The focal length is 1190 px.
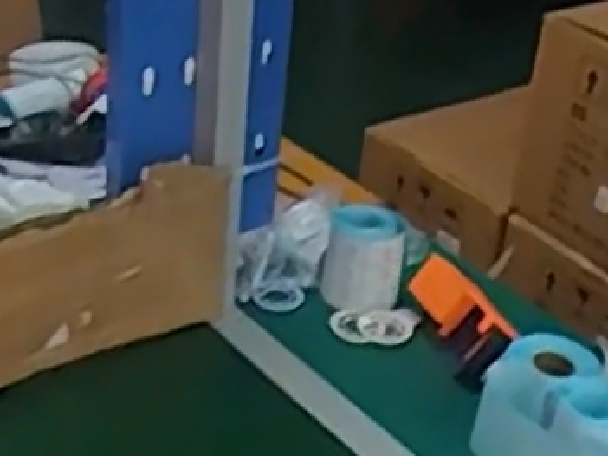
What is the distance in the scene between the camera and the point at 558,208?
6.415 feet

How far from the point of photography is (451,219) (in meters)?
2.217

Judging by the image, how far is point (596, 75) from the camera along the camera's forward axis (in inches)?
72.58

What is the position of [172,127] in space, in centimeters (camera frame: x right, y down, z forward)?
(-13.8, -10.5, 123.5)

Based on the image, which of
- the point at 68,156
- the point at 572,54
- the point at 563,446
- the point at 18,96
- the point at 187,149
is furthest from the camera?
the point at 572,54

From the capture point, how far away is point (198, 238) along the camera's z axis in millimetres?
1183

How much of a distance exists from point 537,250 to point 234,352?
0.827 m

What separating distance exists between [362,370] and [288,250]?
0.164m

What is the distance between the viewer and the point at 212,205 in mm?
1186

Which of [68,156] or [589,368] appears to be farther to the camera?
[68,156]

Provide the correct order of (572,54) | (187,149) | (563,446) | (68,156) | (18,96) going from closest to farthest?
(563,446) → (187,149) → (68,156) → (18,96) → (572,54)

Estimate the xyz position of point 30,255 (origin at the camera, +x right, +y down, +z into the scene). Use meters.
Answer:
(-0.255, 0.026, 1.101)

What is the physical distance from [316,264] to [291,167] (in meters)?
0.117

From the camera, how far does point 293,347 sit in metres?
1.314

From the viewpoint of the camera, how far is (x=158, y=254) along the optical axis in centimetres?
117.0

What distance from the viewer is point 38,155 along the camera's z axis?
1.403m

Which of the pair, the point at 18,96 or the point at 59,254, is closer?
the point at 59,254

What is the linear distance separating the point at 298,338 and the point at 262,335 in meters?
0.040

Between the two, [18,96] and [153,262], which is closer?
[153,262]

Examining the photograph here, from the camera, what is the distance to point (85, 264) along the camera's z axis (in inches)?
44.83

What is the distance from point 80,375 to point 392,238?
372 millimetres

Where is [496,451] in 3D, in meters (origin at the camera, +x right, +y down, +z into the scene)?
(0.178, 0.207, 1.138)

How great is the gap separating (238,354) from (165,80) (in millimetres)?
328
